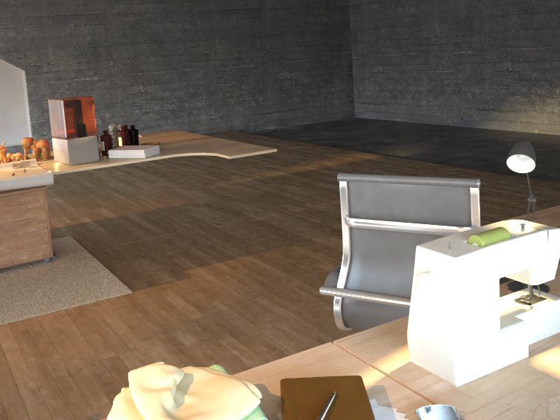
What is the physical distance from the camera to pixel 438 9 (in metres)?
10.8

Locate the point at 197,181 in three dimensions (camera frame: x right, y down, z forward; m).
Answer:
(-0.94, -0.32, 7.32)

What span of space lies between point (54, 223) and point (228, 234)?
1.76 metres

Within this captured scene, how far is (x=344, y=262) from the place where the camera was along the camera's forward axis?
2163mm

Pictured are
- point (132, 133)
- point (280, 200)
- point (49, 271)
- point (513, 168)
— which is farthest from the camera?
point (280, 200)

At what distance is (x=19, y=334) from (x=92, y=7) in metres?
7.91

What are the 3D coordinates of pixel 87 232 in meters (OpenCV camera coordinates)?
(-1.64, 0.19, 5.46)

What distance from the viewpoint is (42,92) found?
394 inches

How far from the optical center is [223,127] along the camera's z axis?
11.8 meters

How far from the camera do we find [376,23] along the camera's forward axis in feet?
40.1

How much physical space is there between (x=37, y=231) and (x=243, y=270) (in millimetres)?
1527

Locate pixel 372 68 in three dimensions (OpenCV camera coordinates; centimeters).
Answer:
(184, -279, 1260)

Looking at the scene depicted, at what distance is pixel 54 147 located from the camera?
447 cm

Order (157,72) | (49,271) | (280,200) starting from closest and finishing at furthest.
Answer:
(49,271), (280,200), (157,72)

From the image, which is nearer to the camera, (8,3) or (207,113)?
(8,3)

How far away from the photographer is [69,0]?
9933 millimetres

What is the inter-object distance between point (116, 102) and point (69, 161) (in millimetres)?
6658

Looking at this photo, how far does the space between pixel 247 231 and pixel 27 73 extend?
636 centimetres

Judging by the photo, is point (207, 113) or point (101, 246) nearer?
point (101, 246)

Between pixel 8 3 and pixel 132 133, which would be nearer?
pixel 132 133

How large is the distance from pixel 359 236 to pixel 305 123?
35.4 feet

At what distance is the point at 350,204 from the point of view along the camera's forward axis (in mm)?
2115

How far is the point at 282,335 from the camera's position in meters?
3.34
